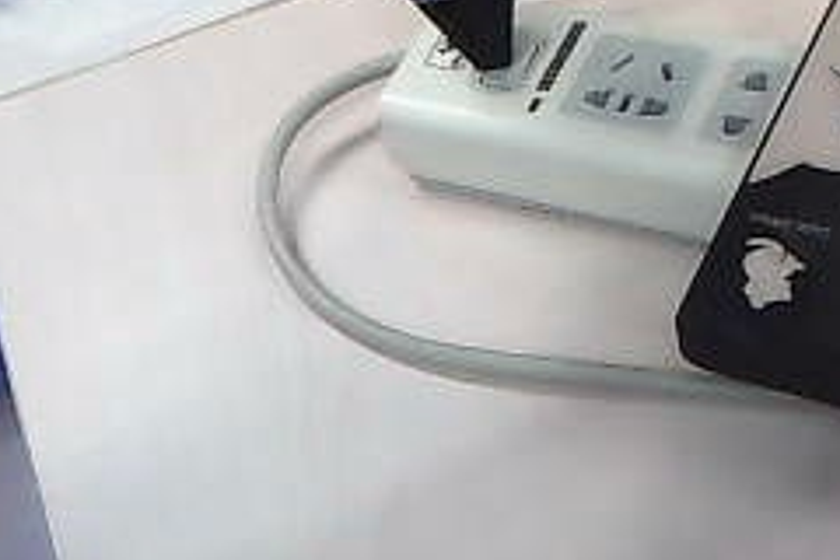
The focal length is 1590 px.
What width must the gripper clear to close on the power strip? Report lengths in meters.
0.059
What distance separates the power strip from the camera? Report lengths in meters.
0.444
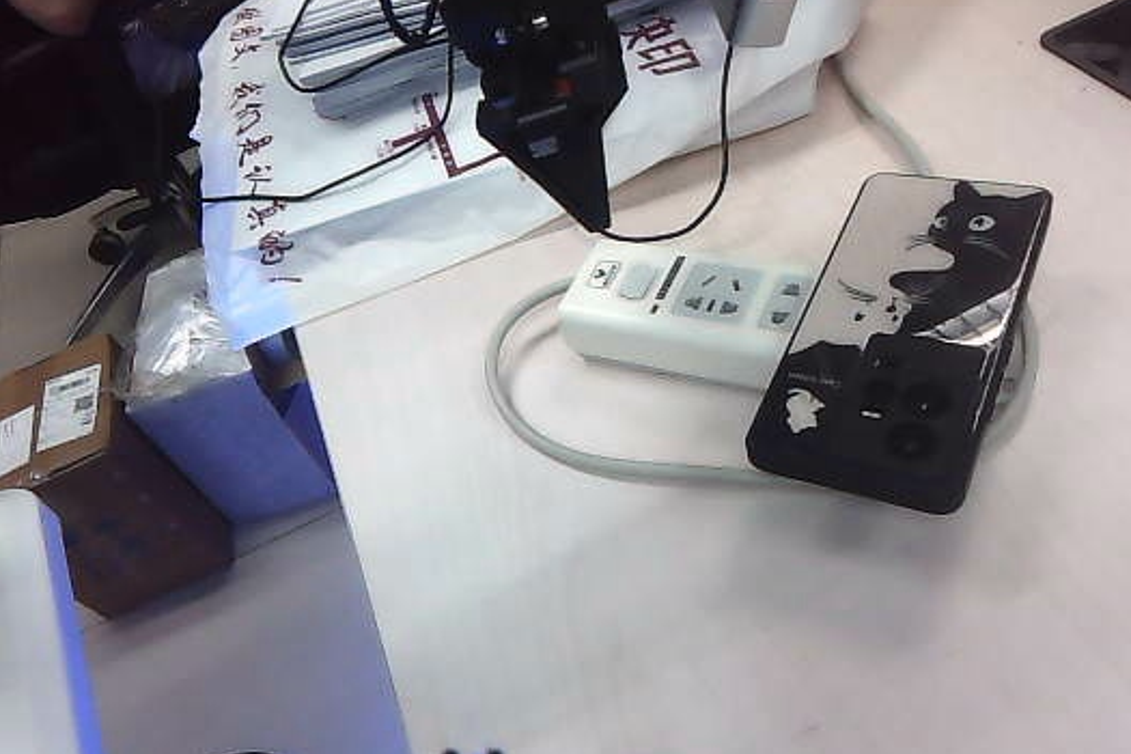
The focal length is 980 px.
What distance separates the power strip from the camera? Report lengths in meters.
0.453
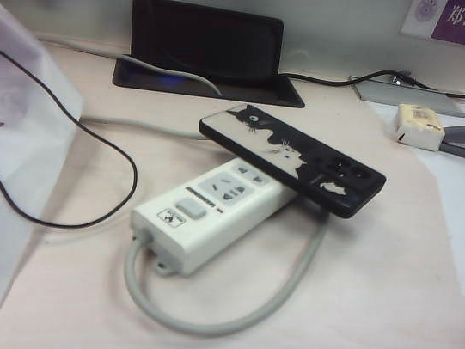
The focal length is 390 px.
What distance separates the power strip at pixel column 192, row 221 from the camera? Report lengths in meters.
0.276
